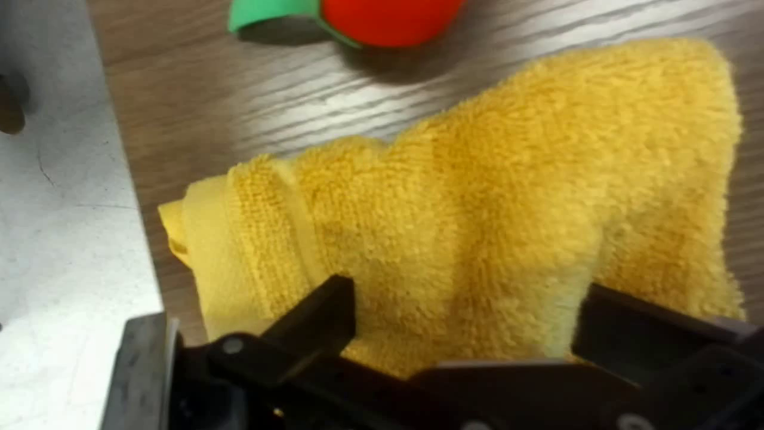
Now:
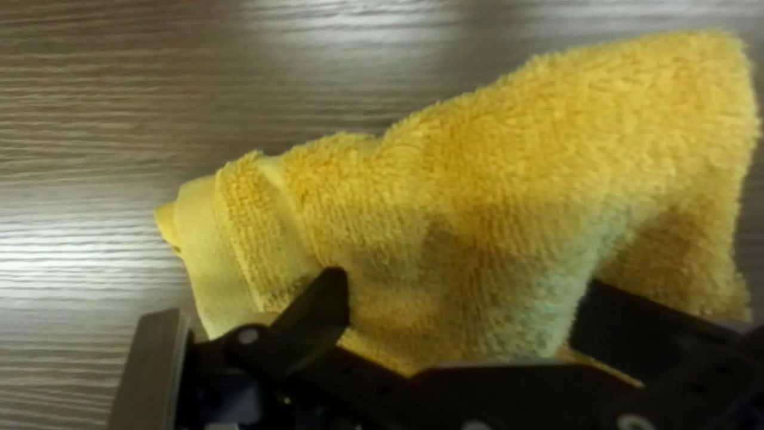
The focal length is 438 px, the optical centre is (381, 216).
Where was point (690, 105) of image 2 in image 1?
moved
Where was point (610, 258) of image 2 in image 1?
moved
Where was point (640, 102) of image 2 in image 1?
moved
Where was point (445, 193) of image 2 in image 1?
moved
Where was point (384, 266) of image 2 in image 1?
moved
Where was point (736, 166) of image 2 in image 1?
moved
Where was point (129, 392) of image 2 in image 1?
on the gripper
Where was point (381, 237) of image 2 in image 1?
moved
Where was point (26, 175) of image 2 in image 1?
hidden
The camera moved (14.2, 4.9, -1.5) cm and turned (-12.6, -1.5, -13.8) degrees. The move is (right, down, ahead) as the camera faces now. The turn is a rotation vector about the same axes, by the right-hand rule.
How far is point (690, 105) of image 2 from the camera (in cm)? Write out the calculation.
In image 1: it moved, so can't triangulate
Depth ~ 10.0 cm
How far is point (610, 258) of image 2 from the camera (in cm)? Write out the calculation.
In image 1: it moved, so can't triangulate
Depth ~ 11.8 cm
